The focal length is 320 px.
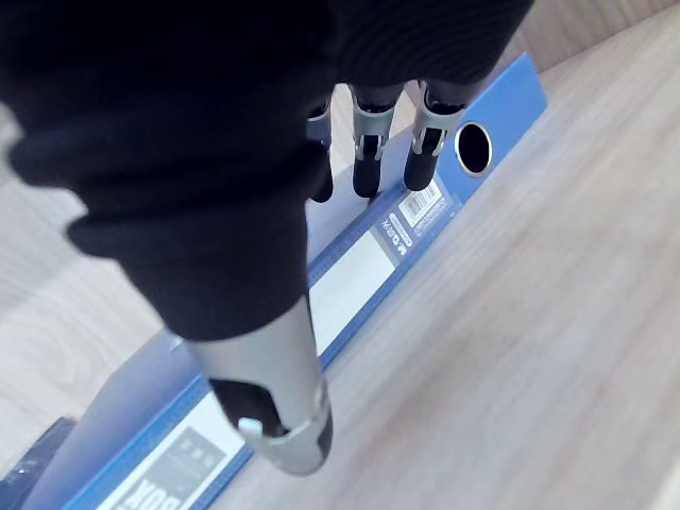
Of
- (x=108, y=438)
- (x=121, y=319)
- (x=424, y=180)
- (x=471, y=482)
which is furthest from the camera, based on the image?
(x=121, y=319)

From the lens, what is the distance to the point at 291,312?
0.215ft

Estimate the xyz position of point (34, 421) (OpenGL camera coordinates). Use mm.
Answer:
(-283, -148, -307)

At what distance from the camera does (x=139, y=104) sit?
40 mm

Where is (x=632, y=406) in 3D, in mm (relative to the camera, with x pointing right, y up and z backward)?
(51, -24, -54)

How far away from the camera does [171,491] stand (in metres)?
0.120

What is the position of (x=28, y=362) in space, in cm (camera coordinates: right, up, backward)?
(-28.7, -9.1, -30.5)

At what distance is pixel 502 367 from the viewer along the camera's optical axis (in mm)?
79

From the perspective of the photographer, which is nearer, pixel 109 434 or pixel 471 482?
pixel 471 482

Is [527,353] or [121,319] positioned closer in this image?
[527,353]

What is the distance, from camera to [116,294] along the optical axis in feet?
1.074

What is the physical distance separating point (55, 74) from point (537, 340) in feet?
0.332

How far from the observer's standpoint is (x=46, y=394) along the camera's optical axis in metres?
0.310

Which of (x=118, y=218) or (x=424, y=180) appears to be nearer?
(x=118, y=218)

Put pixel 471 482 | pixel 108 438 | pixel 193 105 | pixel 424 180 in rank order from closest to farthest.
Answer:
1. pixel 193 105
2. pixel 471 482
3. pixel 108 438
4. pixel 424 180

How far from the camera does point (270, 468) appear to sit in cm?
12.0

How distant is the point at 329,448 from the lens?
90mm

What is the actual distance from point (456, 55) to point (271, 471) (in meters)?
0.138

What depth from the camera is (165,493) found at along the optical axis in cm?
12.0

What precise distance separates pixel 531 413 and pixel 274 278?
62 mm

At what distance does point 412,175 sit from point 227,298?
0.145 metres

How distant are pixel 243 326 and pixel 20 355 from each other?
1.227ft

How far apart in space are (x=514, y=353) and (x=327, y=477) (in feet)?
0.197
